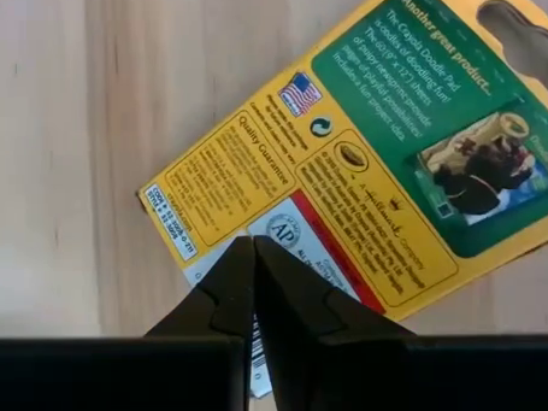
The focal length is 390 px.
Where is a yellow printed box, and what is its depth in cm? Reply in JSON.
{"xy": [407, 87], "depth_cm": 9.6}
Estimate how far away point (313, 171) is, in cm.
10.3
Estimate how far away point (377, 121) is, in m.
0.10
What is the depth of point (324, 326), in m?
0.06
